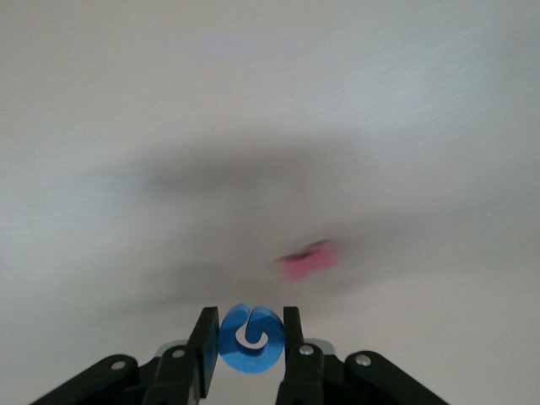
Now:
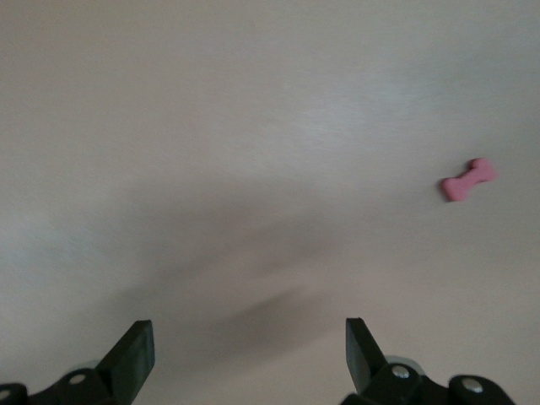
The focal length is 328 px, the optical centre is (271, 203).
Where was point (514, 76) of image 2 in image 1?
[321, 173]
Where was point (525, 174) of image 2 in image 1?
[318, 278]
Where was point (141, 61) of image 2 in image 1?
out of view
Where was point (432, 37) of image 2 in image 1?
[235, 114]
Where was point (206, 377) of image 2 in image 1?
out of view
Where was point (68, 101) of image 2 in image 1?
out of view
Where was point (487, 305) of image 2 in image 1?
[259, 393]
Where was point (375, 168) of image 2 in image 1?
[159, 237]
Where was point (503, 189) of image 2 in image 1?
[292, 288]
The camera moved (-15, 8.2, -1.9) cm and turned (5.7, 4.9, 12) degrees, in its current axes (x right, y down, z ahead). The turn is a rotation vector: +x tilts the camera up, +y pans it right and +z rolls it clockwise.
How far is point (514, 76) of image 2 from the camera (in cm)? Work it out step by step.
Same point in image 1: (321, 173)
Lens distortion: small
Corrected for the turn = (321, 173) rotated by (-5.7, -4.9, -12) degrees = (289, 199)
Parallax in x = 289 − 514 = -225 px
Pixels from centre = 289 − 271 = 18 px
Depth = (focal length × move right − pixels from centre × move ahead) ÷ parallax = (328 × (-15) − 18 × (-1.9)) ÷ (-225) = (-4920 − (-34.2)) ÷ (-225) = -4885.8 ÷ (-225) = 21.7 cm
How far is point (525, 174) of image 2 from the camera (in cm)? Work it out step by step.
Same point in image 1: (318, 278)
Lens distortion: small
Corrected for the turn = (318, 278) rotated by (-5.7, -4.9, -12) degrees = (309, 303)
Parallax in x = 309 − 525 = -216 px
Pixels from centre = 309 − 271 = 38 px
Depth = (focal length × move right − pixels from centre × move ahead) ÷ parallax = (328 × (-15) − 38 × (-1.9)) ÷ (-216) = (-4920 − (-72.2)) ÷ (-216) = -4847.8 ÷ (-216) = 22.4 cm
